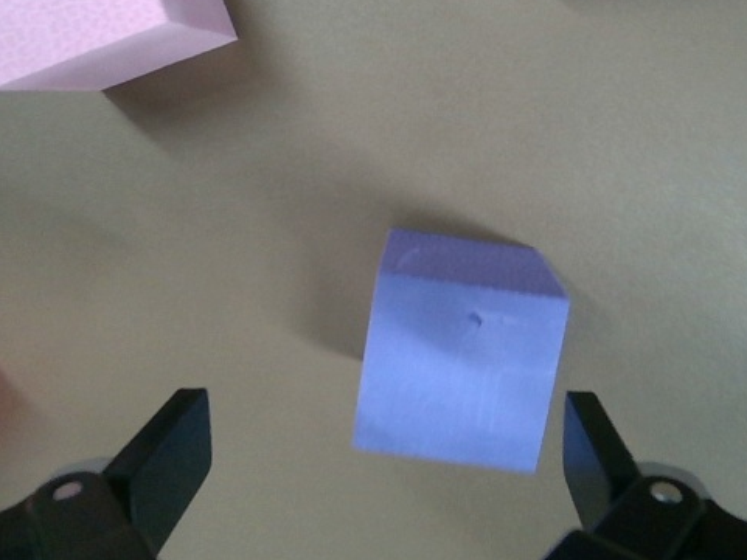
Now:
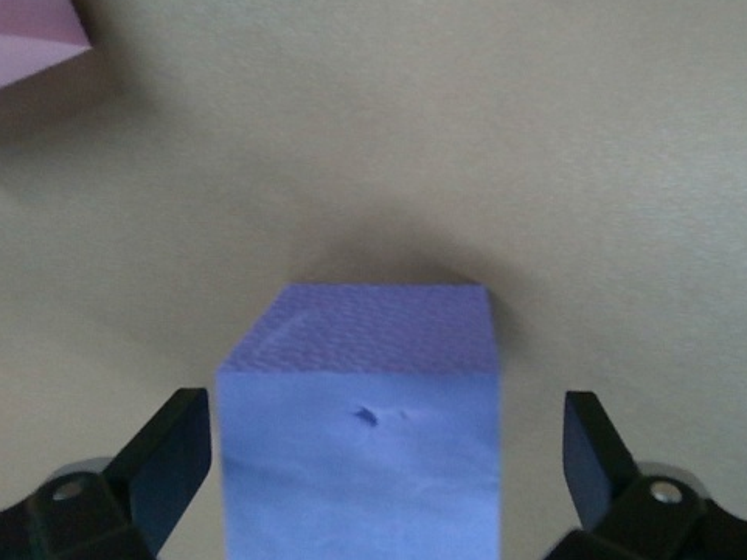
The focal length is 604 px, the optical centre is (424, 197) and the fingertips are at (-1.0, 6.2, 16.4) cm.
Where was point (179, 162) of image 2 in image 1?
[301, 132]
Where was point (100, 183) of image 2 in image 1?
[235, 144]
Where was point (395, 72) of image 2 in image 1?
[469, 69]
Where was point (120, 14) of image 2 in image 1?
[260, 14]
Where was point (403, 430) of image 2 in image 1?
[498, 330]
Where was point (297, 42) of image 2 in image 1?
[396, 44]
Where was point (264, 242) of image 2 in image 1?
[364, 200]
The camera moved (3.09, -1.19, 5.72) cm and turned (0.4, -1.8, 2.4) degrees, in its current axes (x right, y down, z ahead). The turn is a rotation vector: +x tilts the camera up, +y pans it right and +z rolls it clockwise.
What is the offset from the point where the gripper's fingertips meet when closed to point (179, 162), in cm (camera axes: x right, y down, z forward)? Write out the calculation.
Same point in image 1: (301, 132)
Lens distortion: small
Without the rotation = (301, 132) rotated by (-0.4, 1.8, -2.4) degrees = (318, 141)
Shift in x = 318 − 179 = 139 px
Pixels from centre = 318 − 424 = -106 px
Depth = (focal length × move right − pixels from centre × move ahead) / shift = (604 × 3.09 − (-106) × 5.72) / 139 = (1866.36 − (-606.32)) / 139 = 2472.68 / 139 = 17.8 cm
Right of the camera = (x − centre x) × depth / focal length = (179 − 424) × 17.8 / 604 = -7.2 cm
Down from the camera = (y − centre y) × depth / focal length = (162 − 197) × 17.8 / 604 = -1.0 cm
Offset = (right, down, depth) − fingertips = (-7.2, -1.0, 17.8) − (-1.0, 6.2, 16.4) = (-6.2, -7.2, 1.4) cm
Is that point where the fingertips would close? no
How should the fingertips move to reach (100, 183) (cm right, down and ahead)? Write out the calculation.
Same point in image 1: (235, 144)
Lens distortion: small
Without the rotation = (235, 144) rotated by (-0.4, 1.8, -2.4) degrees = (254, 156)
Shift in x = 254 − 100 = 154 px
Pixels from centre = 254 − 424 = -170 px
Depth = (focal length × move right − pixels from centre × move ahead) / shift = (604 × 3.09 − (-170) × 5.72) / 154 = (1866.36 − (-972.4)) / 154 = 2838.76 / 154 = 18.4 cm
Right of the camera = (x − centre x) × depth / focal length = (100 − 424) × 18.4 / 604 = -9.9 cm
Down from the camera = (y − centre y) × depth / focal length = (183 − 197) × 18.4 / 604 = -0.4 cm
Offset = (right, down, depth) − fingertips = (-9.9, -0.4, 18.4) − (-1.0, 6.2, 16.4) = (-8.9, -6.6, 2.0) cm
Is that point where the fingertips would close? no
